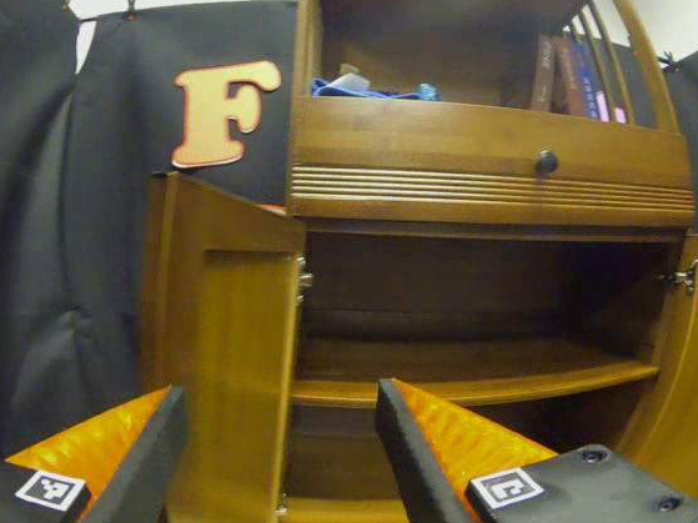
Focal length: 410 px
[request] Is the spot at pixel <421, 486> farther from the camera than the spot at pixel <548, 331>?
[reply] No
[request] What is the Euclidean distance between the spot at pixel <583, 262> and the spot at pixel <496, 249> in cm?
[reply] 19.4 cm
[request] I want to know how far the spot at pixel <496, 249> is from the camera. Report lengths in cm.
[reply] 75.0 cm
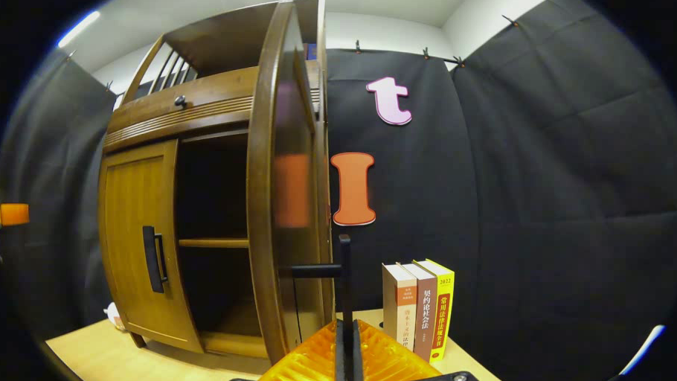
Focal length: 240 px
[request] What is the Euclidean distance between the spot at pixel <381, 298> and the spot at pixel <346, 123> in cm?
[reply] 86.7 cm
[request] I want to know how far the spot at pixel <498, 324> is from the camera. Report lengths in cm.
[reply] 68.9 cm
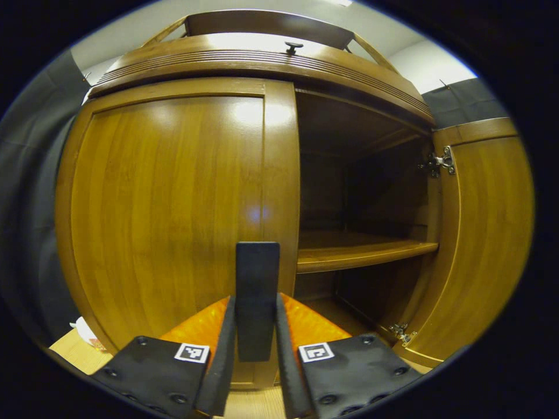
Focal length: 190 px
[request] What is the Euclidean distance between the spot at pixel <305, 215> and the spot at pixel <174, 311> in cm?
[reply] 44.6 cm
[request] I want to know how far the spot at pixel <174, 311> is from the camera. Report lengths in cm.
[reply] 13.6 cm
